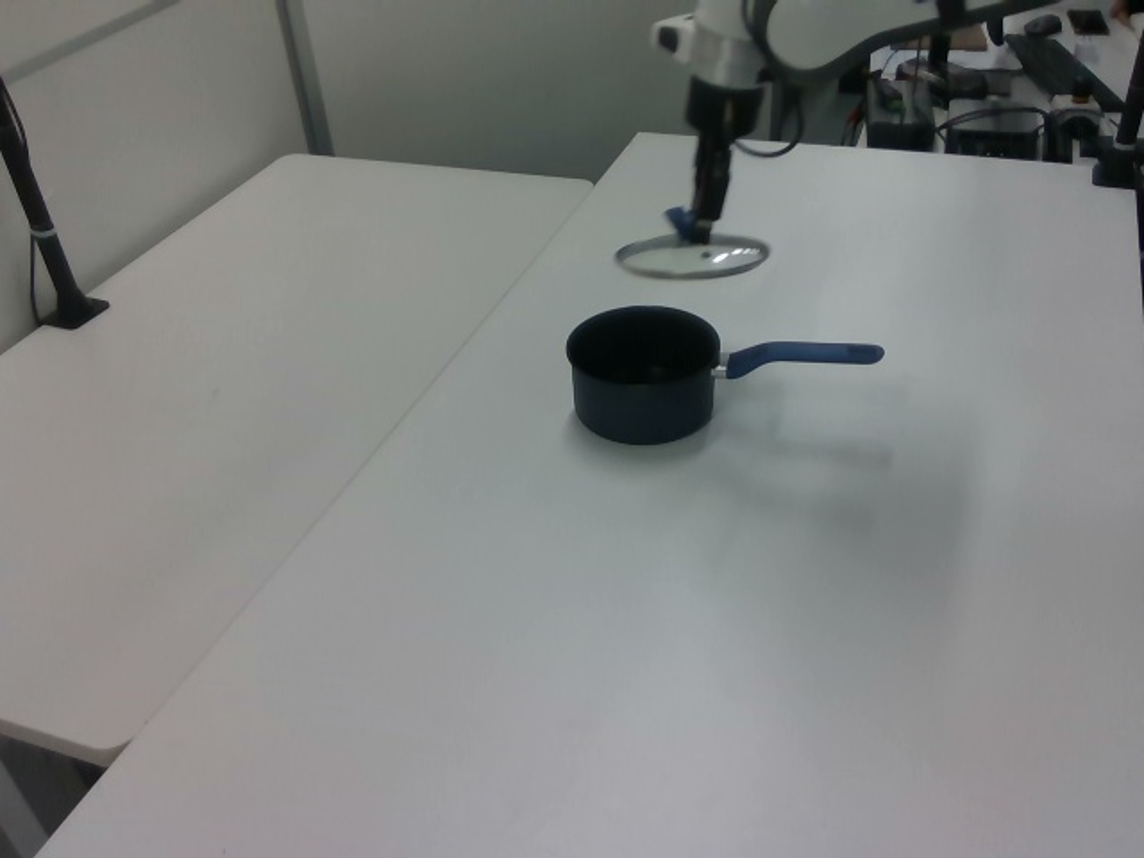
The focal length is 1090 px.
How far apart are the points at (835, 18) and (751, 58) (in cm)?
15.0
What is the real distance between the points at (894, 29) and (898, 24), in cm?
0.5
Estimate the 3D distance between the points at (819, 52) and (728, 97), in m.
0.190
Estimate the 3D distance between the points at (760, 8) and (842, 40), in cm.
7.8
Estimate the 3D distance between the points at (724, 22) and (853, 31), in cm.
16.0
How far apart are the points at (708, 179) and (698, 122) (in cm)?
5.8
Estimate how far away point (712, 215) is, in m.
1.116
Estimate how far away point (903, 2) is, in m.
0.860
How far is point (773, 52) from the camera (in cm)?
91.5
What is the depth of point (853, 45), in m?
0.889
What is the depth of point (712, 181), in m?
1.081
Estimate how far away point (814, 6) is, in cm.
87.8
